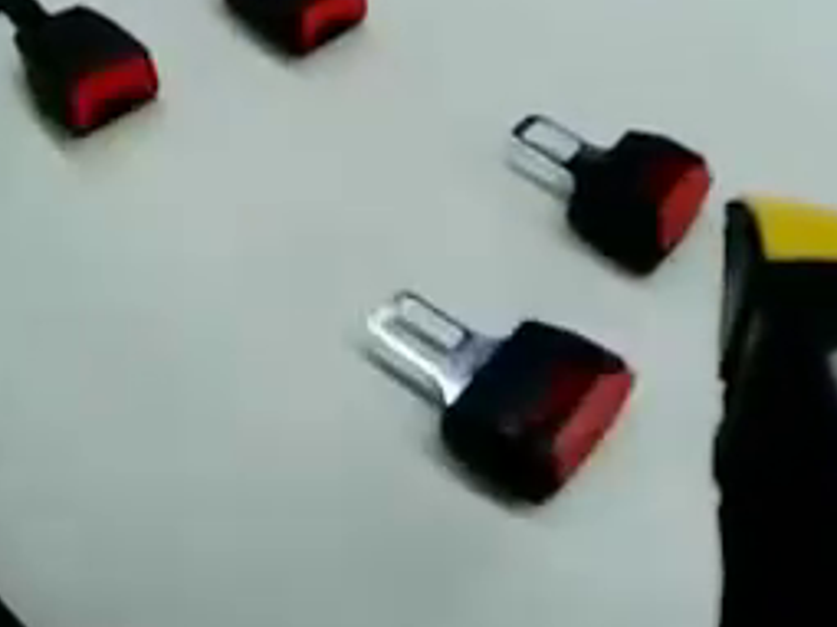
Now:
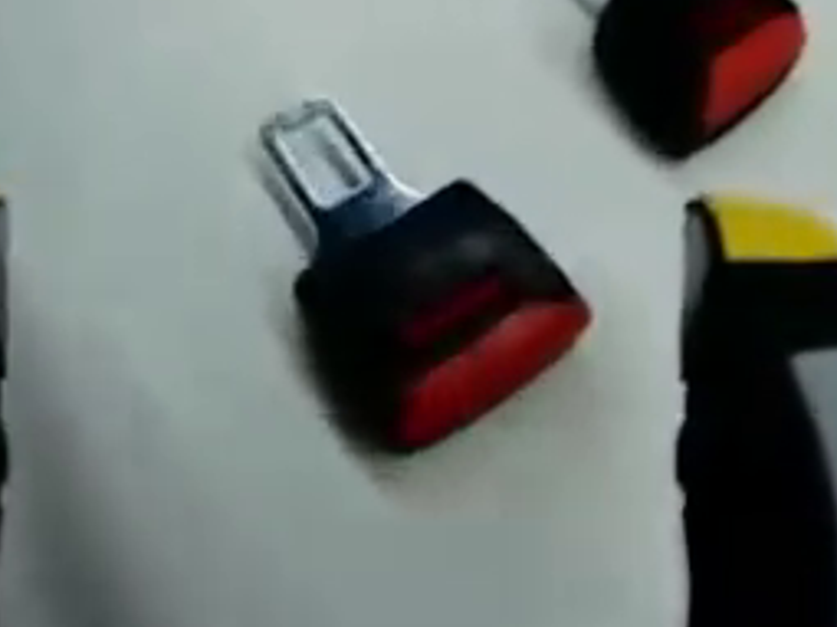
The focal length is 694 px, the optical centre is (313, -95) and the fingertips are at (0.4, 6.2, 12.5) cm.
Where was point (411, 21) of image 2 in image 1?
[432, 225]
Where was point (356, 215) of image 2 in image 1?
[465, 357]
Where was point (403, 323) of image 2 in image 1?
[517, 424]
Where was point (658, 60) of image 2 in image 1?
[619, 215]
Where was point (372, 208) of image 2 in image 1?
[474, 351]
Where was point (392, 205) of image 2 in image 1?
[487, 345]
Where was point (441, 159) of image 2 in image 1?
[500, 311]
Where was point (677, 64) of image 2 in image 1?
[635, 214]
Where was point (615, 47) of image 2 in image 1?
[584, 215]
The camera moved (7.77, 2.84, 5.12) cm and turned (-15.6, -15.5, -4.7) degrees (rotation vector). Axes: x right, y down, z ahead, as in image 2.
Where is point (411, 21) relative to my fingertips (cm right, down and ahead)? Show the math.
Same point in image 1: (432, 225)
Lens distortion: large, but it has little effect on this depth
Without the rotation = (432, 225) rotated by (15.6, 15.5, 4.7) degrees = (601, 48)
Shift in x = 601 − 411 = 190 px
Pixels from centre = 601 − 313 = 288 px
Depth = (focal length × move right − pixels from centre × move ahead) ÷ shift = (694 × 7.77 − 288 × 5.12) ÷ 190 = (5392.38 − 1474.56) ÷ 190 = 3917.82 ÷ 190 = 20.6 cm
Right of the camera = (x − centre x) × depth ÷ focal length = (411 − 313) × 20.6 ÷ 694 = 2.9 cm
Down from the camera = (y − centre y) × depth ÷ focal length = (21 − (-95)) × 20.6 ÷ 694 = 3.4 cm
From the fingertips = (right, down, depth) − fingertips = (2.9, 3.4, 20.6) − (0.4, 6.2, 12.5) = (2.5, -2.8, 8.1) cm
Is that point where the fingertips would close? no
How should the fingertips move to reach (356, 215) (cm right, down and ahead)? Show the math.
Same point in image 1: (465, 357)
Lens distortion: large, but it has little effect on this depth
Without the rotation = (465, 357) rotated by (15.6, 15.5, 4.7) degrees = (614, 167)
Shift in x = 614 − 356 = 258 px
Pixels from centre = 614 − 313 = 301 px
Depth = (focal length × move right − pixels from centre × move ahead) ÷ shift = (694 × 7.77 − 301 × 5.12) ÷ 258 = (5392.38 − 1541.12) ÷ 258 = 3851.26 ÷ 258 = 14.9 cm
Right of the camera ≈ 1.0 cm
Down from the camera ≈ 7.2 cm
From the fingertips = (right, down, depth) − fingertips = (1.0, 7.2, 14.9) − (0.4, 6.2, 12.5) = (0.6, 1.0, 2.4) cm
Is that point where the fingertips would close? no
